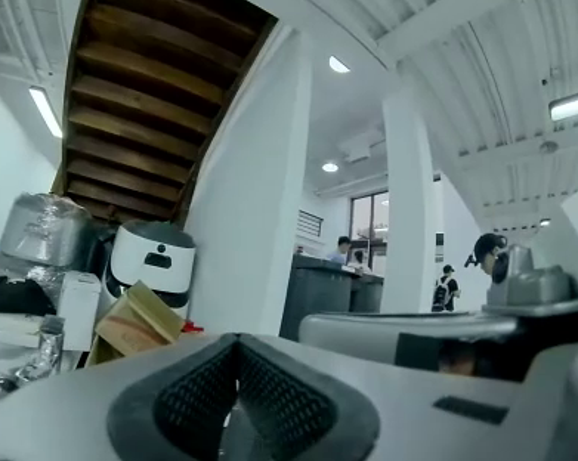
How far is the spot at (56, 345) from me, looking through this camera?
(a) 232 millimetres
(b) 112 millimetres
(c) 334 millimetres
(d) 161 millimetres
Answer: a
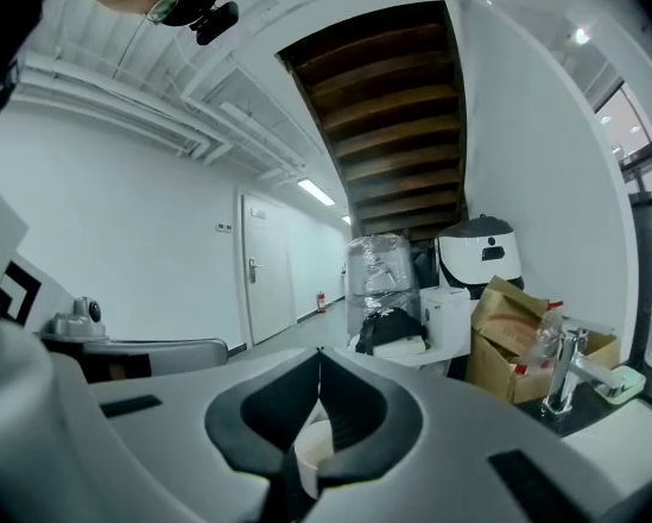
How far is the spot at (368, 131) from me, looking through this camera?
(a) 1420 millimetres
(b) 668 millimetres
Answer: a
